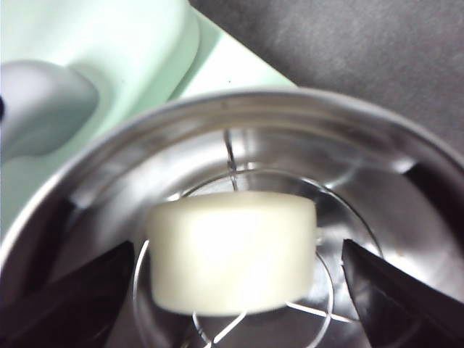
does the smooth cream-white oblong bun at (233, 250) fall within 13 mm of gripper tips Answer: nope
